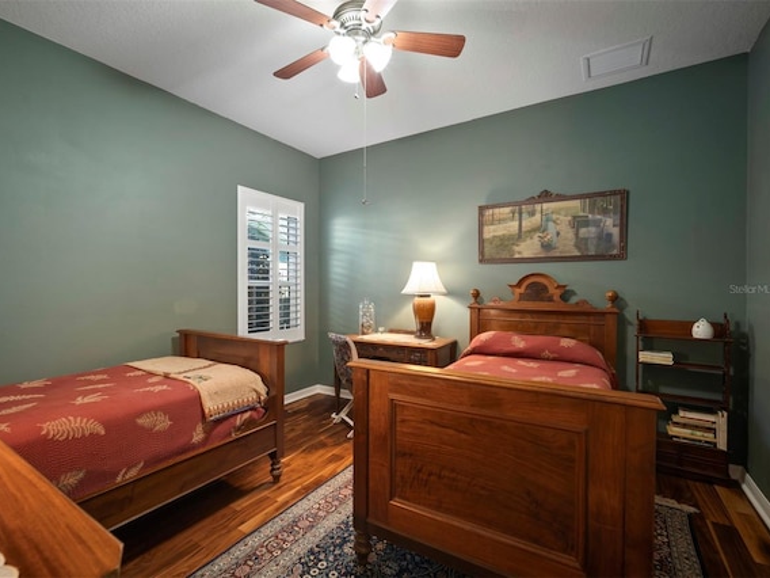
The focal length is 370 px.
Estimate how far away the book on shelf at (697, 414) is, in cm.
247.3
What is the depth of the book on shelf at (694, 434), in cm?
246.3
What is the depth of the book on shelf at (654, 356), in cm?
255.9
